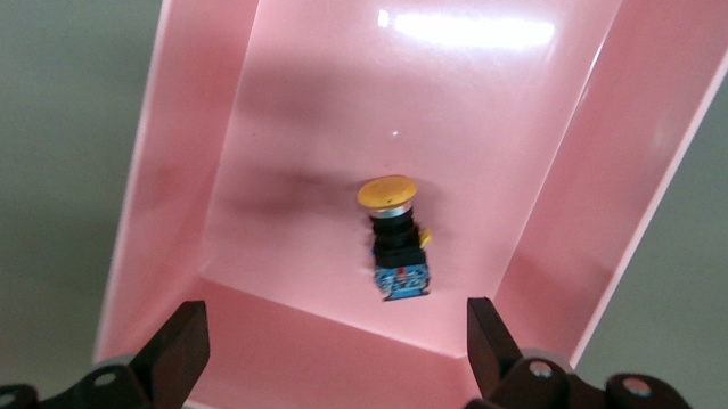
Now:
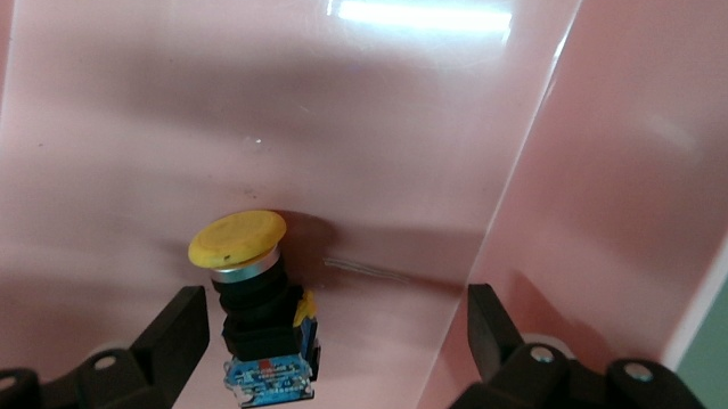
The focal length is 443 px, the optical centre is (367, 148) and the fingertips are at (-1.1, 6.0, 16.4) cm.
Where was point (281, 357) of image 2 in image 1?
[411, 266]
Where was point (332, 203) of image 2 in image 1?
[440, 172]
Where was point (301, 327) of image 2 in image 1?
[424, 248]
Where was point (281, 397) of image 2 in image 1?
[409, 293]
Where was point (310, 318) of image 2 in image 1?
[428, 244]
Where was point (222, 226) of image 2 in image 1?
[374, 186]
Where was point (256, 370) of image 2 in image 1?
[395, 275]
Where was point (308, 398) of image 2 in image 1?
[425, 294]
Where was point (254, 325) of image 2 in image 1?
[397, 245]
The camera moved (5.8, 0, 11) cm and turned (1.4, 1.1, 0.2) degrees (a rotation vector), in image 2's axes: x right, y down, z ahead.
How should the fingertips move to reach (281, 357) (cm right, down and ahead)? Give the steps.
Same point in image 1: (411, 266)
Lens distortion: small
Without the rotation = (411, 266) rotated by (-1.4, -1.1, -0.2) degrees = (403, 277)
Shift in x = 403 - 281 = 122 px
Pixels from centre = 403 - 367 = 36 px
Depth = (focal length * move right - pixels from centre * move ahead) / shift = (443 * 5.8 - 36 * 11) / 122 = (2569.4 - 396) / 122 = 2173.4 / 122 = 17.8 cm
Right of the camera = (x - centre x) * depth / focal length = (281 - 367) * 17.8 / 443 = -3.5 cm
Down from the camera = (y - centre y) * depth / focal length = (357 - 148) * 17.8 / 443 = 8.4 cm
Offset = (right, down, depth) - fingertips = (-3.5, 8.4, 17.8) - (-1.1, 6.0, 16.4) = (-2.4, 2.4, 1.4) cm
If I closed now, would that point be between the fingertips? no
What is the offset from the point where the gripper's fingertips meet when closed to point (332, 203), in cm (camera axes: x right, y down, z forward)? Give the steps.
Same point in image 1: (440, 172)
Lens distortion: small
Without the rotation = (440, 172) rotated by (-1.4, -1.1, -0.2) degrees = (432, 183)
Shift in x = 432 - 332 = 100 px
Pixels from centre = 432 - 367 = 65 px
Depth = (focal length * move right - pixels from centre * move ahead) / shift = (443 * 5.8 - 65 * 11) / 100 = (2569.4 - 715) / 100 = 1854.4 / 100 = 18.5 cm
Right of the camera = (x - centre x) * depth / focal length = (332 - 367) * 18.5 / 443 = -1.5 cm
Down from the camera = (y - centre y) * depth / focal length = (203 - 148) * 18.5 / 443 = 2.3 cm
Offset = (right, down, depth) - fingertips = (-1.5, 2.3, 18.5) - (-1.1, 6.0, 16.4) = (-0.4, -3.7, 2.1) cm
If I closed now, would that point be between the fingertips? no
